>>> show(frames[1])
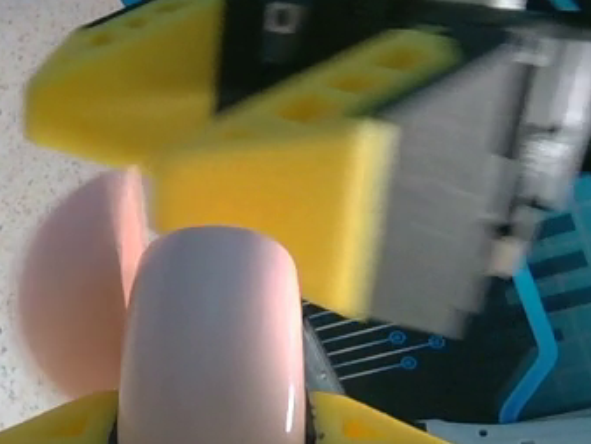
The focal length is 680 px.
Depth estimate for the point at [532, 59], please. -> 14.2cm
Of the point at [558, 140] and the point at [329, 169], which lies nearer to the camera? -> The point at [329, 169]
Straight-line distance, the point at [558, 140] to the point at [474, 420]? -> 72.6cm
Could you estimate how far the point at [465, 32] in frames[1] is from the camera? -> 13.7cm
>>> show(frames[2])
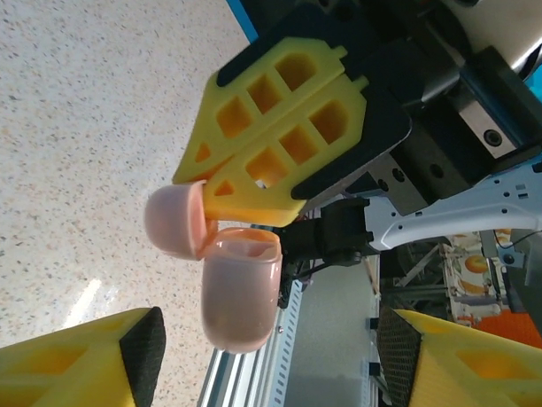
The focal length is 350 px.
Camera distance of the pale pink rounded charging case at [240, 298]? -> 9.6cm
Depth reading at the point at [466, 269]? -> 317.3cm
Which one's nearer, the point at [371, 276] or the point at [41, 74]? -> The point at [41, 74]
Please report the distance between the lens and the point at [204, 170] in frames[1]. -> 11.1cm
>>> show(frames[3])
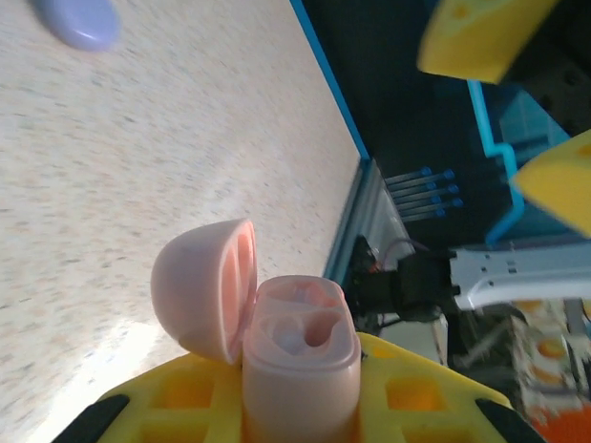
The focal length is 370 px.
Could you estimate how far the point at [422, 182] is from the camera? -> 76.2cm
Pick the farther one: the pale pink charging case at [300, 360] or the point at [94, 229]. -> The point at [94, 229]
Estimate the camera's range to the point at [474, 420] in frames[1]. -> 82.6cm
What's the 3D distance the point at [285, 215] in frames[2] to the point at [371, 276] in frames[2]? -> 88.9cm
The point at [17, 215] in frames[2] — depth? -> 23.1cm
